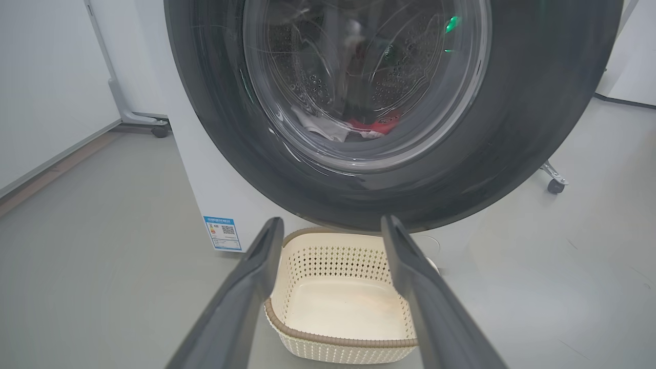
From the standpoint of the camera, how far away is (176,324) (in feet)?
1.42

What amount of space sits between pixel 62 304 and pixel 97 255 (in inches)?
4.27

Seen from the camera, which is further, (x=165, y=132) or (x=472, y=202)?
(x=165, y=132)

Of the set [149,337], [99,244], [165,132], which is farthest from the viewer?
[165,132]

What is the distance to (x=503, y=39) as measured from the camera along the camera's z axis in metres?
0.26

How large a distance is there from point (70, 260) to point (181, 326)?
11.99 inches

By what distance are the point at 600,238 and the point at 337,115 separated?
0.85 metres

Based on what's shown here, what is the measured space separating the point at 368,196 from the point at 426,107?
14.8cm

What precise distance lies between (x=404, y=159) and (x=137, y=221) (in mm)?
627

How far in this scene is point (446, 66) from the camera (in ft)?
1.05

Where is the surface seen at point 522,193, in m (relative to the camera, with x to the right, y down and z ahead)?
(0.636, 0.044, 0.815)

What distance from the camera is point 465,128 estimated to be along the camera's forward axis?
316 mm

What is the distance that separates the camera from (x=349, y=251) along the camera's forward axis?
0.48 m

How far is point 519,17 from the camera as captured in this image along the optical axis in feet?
0.79

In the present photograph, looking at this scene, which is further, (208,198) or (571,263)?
(571,263)

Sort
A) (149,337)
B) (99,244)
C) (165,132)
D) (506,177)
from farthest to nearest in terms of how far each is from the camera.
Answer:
(165,132) > (99,244) > (149,337) > (506,177)

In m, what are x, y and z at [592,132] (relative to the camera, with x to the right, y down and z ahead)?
(1.422, -0.255, 1.297)

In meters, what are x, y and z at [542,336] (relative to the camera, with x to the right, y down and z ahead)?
(0.406, 0.298, 0.460)

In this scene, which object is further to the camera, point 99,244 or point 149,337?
point 99,244

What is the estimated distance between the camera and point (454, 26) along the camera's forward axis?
0.954ft

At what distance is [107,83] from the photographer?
2.501ft

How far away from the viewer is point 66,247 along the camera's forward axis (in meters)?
0.52

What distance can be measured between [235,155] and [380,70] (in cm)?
23.3
